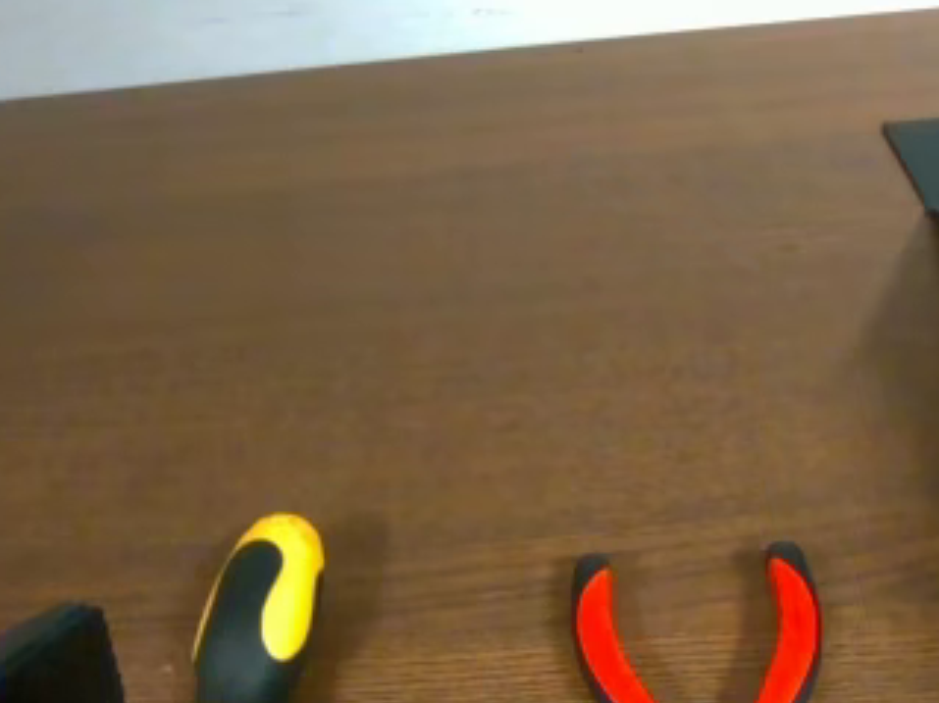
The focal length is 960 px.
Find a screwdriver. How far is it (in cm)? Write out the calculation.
Pixel: (260, 607)
Endpoints: (196, 668), (291, 691)
Size in pixels = √((291 − 196)² + (691 − 668)²) = 98 px
Real size ≈ 2.4 cm
Depth = focal length × real size / size in pixels = 960 × 2.4 / 98 = 23.5 cm
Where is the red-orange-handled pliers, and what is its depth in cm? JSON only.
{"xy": [625, 698], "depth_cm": 24.3}
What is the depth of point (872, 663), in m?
0.258
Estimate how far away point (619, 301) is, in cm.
39.2
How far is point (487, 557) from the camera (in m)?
0.296
